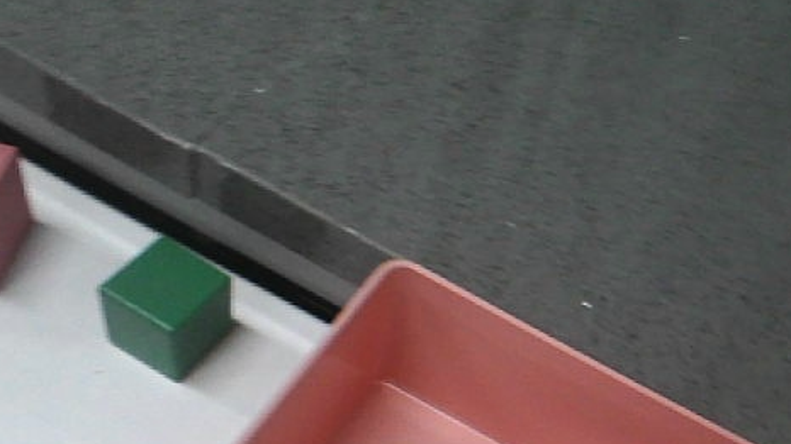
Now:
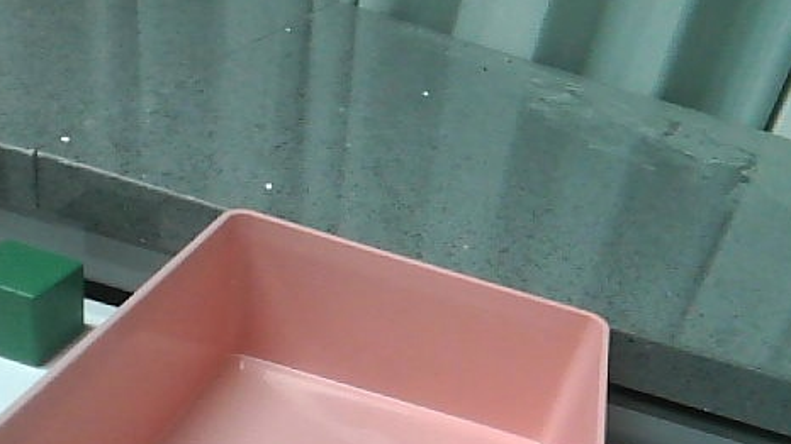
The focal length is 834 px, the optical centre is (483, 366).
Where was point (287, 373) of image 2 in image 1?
[432, 414]
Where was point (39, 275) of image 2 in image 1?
[180, 298]
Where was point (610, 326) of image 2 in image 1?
out of view
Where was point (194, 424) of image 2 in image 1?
out of view
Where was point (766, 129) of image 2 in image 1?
out of view
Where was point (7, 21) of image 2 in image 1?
out of view
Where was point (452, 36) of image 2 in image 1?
out of view
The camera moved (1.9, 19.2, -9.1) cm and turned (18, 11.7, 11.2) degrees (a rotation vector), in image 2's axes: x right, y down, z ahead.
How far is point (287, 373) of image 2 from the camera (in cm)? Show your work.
Same point in image 1: (432, 414)
Lens distortion: small
With the camera's turn undone = (432, 414) rotated by (-18, -11.7, -11.2) degrees = (285, 725)
Shift in y = 725 - 373 = 352 px
Pixels from centre = 725 - 366 = 359 px
Depth = (focal length × move down - pixels from centre × move ahead) / shift = (834 × 19.2 - 359 × (-9.1)) / 352 = (16012.8 - (-3266.9)) / 352 = 19279.7 / 352 = 54.8 cm
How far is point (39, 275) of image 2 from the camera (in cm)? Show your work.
Same point in image 1: (180, 298)
Lens distortion: small
With the camera's turn undone = (180, 298) rotated by (-18, -11.7, -11.2) degrees = (-29, 659)
Shift in y = 659 - 275 = 384 px
Pixels from centre = 659 - 366 = 293 px
Depth = (focal length × move down - pixels from centre × move ahead) / shift = (834 × 19.2 - 293 × (-9.1)) / 384 = (16012.8 - (-2666.3)) / 384 = 18679.1 / 384 = 48.6 cm
